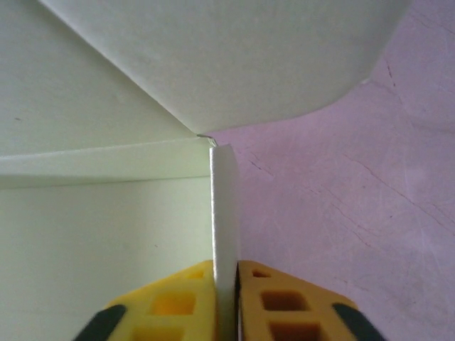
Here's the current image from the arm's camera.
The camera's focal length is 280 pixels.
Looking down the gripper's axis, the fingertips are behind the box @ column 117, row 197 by 0.08 meters.
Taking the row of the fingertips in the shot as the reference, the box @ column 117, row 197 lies above it.
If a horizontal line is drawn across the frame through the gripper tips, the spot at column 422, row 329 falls below it.
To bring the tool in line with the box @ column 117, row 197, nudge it left.
